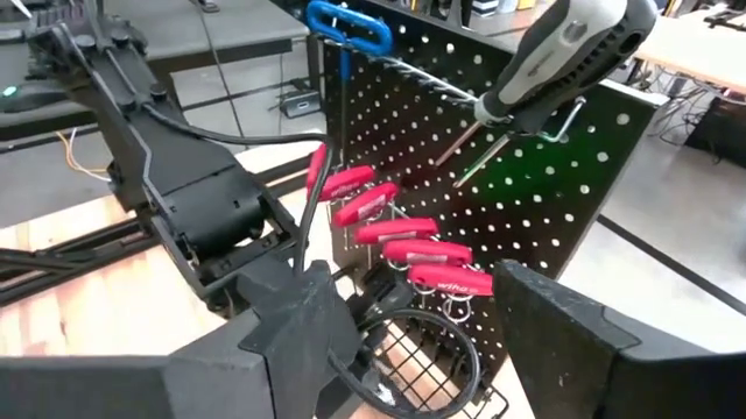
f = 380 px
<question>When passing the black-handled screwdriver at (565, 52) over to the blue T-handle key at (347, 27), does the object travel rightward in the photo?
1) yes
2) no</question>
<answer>2)</answer>
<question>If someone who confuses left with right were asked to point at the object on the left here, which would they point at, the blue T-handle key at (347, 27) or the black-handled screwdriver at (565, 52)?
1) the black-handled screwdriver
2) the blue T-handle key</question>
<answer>1)</answer>
